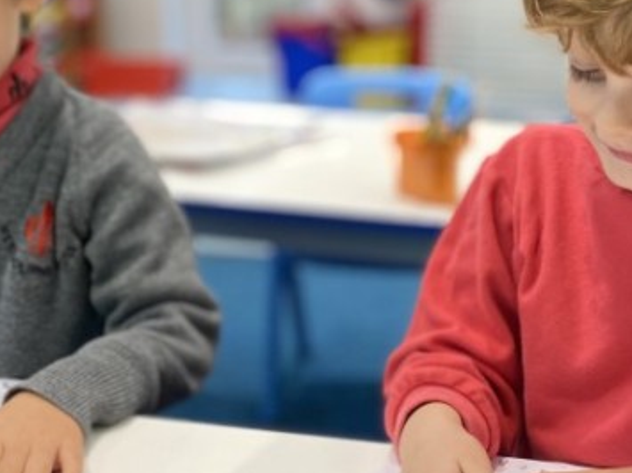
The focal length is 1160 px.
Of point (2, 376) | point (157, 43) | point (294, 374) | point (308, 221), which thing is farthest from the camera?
point (157, 43)

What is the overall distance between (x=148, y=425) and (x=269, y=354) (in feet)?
5.03

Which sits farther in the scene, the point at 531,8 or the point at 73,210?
the point at 73,210

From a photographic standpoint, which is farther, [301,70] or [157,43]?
[157,43]

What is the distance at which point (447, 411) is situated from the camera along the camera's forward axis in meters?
0.82

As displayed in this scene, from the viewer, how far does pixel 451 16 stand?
4288mm

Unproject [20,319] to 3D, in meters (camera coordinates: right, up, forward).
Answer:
(-0.27, -0.08, 1.07)

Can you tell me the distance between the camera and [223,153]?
1.89m

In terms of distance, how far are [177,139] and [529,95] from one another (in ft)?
8.23

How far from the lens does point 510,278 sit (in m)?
0.91

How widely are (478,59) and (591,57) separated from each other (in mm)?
3609

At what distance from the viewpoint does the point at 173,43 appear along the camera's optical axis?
504 centimetres

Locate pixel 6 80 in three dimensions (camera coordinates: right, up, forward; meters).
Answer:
(-0.28, 0.14, 1.06)

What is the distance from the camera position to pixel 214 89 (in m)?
5.03

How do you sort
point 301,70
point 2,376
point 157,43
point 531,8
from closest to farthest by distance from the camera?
1. point 531,8
2. point 2,376
3. point 301,70
4. point 157,43

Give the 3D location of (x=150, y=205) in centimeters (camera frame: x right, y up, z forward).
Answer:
(-15, 3, 106)

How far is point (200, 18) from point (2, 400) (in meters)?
4.27

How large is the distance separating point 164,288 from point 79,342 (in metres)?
0.13

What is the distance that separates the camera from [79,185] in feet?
3.48

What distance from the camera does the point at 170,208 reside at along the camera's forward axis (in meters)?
1.07

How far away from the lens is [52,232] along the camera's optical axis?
1072mm

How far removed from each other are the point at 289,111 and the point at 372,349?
0.76 metres

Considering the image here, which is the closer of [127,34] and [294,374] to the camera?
[294,374]
